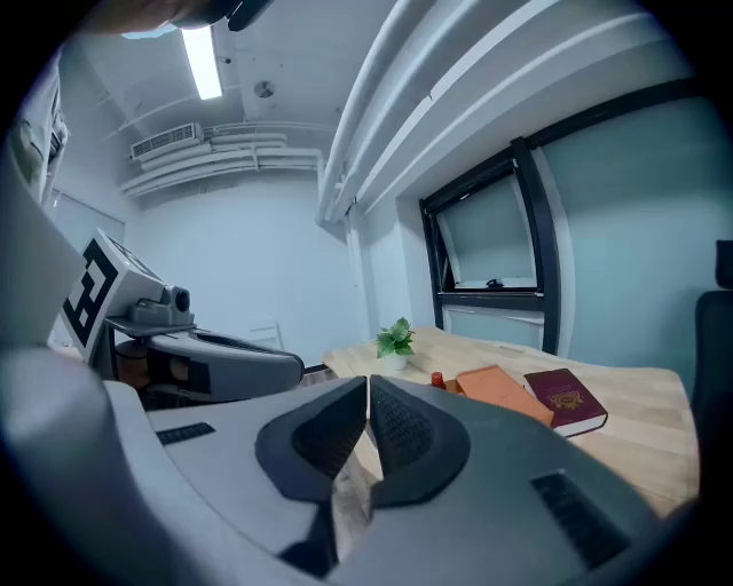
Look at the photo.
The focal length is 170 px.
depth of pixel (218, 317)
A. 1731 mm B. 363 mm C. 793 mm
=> A
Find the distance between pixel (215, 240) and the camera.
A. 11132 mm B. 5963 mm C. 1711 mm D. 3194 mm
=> C
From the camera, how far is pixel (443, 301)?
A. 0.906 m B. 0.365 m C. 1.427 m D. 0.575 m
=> C
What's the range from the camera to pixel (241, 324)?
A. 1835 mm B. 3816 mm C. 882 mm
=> A
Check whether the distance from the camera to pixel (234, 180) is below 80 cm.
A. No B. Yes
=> A
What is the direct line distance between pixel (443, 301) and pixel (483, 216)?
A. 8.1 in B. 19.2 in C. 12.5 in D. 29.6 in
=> D
